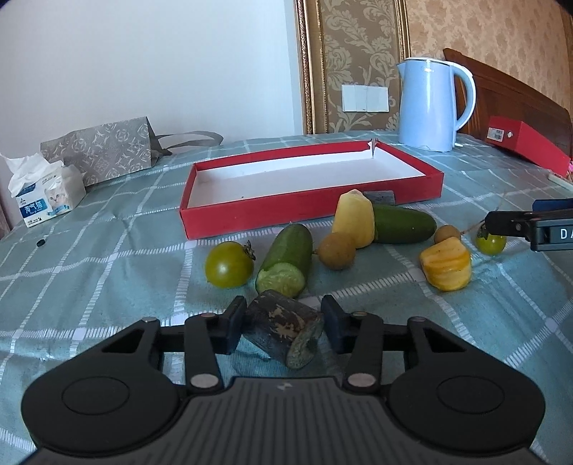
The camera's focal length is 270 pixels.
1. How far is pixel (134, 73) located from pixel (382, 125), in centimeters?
83.8 cm
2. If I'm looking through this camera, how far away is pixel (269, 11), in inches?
24.8 in
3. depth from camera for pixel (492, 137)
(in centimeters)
61.3 cm
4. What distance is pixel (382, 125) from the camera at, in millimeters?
815 mm
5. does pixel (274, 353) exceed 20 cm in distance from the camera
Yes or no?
no
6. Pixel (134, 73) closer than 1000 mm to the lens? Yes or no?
yes
